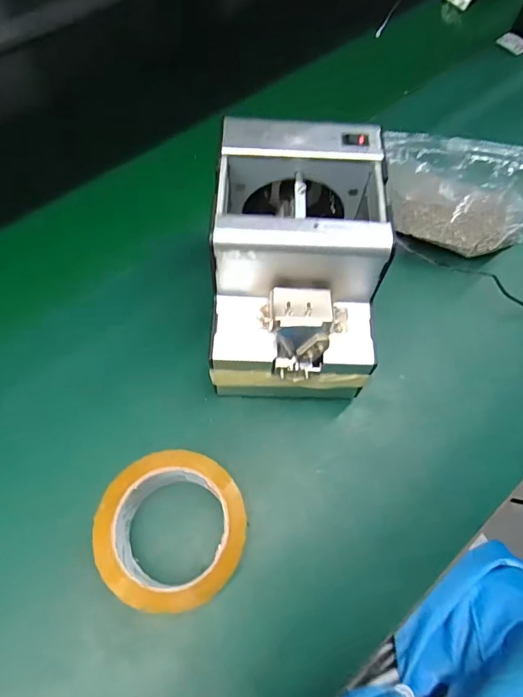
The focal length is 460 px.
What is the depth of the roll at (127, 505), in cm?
33.8
